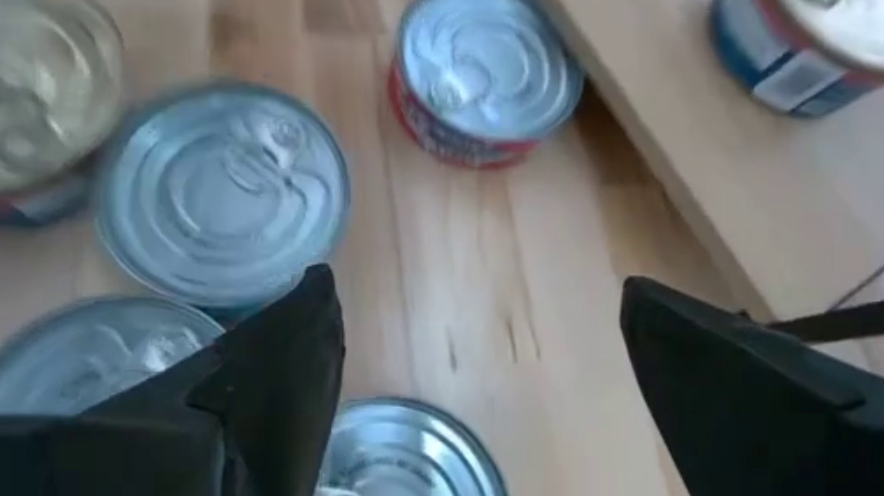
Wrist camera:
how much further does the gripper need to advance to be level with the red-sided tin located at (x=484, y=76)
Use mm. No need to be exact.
157 mm
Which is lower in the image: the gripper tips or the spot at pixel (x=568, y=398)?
The spot at pixel (x=568, y=398)
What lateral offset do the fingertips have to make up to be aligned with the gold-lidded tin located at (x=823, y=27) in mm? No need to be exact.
Right 141 mm
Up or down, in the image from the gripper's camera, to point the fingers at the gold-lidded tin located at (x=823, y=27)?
Up
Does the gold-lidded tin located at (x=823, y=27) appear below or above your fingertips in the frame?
Above
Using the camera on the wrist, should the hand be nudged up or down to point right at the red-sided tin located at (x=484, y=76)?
Up
